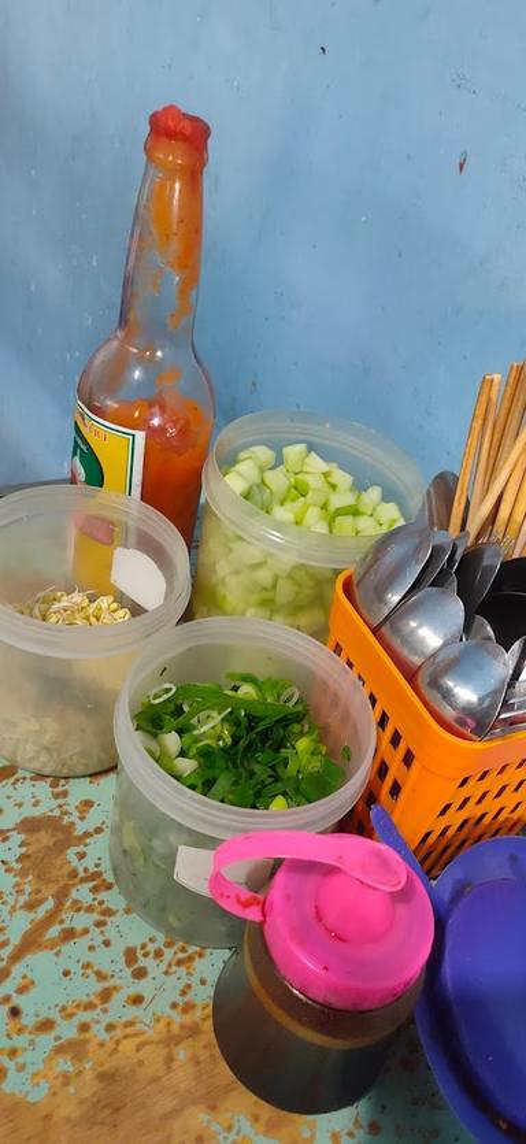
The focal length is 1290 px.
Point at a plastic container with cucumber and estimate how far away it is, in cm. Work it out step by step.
Position in the image: (295, 513)
Endpoints: (196, 614), (374, 433)
Size in pixels = √((374 − 196)² + (614 − 433)²) = 254 px
Real size ≈ 13.8 cm
Distance = focal length × real size ÷ size in pixels = 1290 × 13.8 ÷ 254 = 70.1 cm
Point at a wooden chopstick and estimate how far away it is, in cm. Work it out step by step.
Position in the image: (469, 456)
Endpoints: (452, 535), (488, 374)
Size in pixels = √((488 − 452)² + (535 − 374)²) = 165 px
Real size ≈ 7.6 cm
Distance = focal length × real size ÷ size in pixels = 1290 × 7.6 ÷ 165 = 59.4 cm
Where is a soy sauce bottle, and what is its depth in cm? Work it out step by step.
Position in the image: (319, 966)
Endpoints: (295, 1111), (341, 835)
Size in pixels = √((341 − 295)² + (1111 − 835)²) = 280 px
Real size ≈ 11.0 cm
Distance = focal length × real size ÷ size in pixels = 1290 × 11.0 ÷ 280 = 50.7 cm
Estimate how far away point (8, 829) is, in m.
0.62
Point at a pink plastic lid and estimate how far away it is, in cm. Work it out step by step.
Position in the image: (333, 915)
Endpoints: (218, 847), (421, 970)
Size in pixels = √((421 − 218)² + (970 − 847)²) = 237 px
Real size ≈ 9.1 cm
Distance = focal length × real size ÷ size in pixels = 1290 × 9.1 ÷ 237 = 49.5 cm
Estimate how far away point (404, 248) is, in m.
0.71
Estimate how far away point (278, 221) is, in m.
0.79
